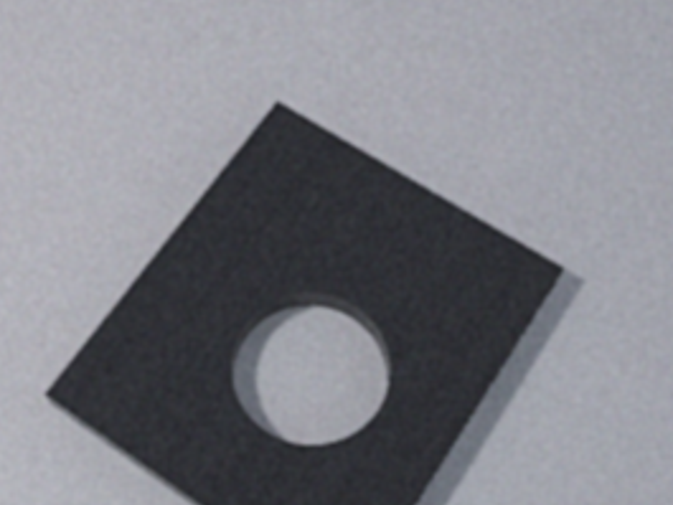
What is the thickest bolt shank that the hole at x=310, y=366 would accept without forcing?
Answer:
4.5 cm.
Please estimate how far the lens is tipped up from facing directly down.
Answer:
24°.
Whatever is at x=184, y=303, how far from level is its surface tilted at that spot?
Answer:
0°.
